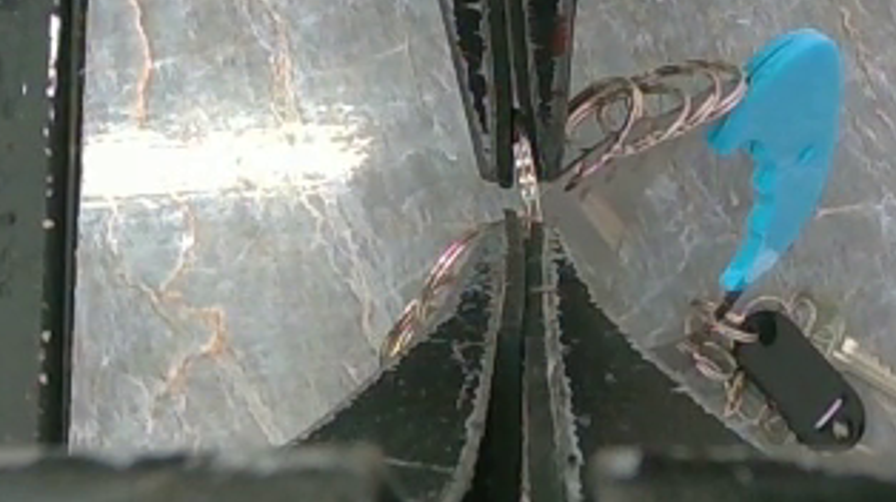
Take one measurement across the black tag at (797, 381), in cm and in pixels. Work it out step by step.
Actual size ≈ 2.1 cm
Endpoints: (770, 405), (825, 359)
Size in pixels = √((825 − 770)² + (405 − 359)²) = 72 px
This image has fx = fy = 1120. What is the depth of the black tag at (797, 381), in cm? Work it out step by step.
Depth = focal length × actual size / size in pixels = 1120 × 2.1 / 72 = 32.7 cm
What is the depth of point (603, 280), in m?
0.332
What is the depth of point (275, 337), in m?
0.321
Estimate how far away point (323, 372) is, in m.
0.319
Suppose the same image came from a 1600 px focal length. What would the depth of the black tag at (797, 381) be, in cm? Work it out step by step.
Depth = focal length × actual size / size in pixels = 1600 × 2.1 / 72 = 46.7 cm
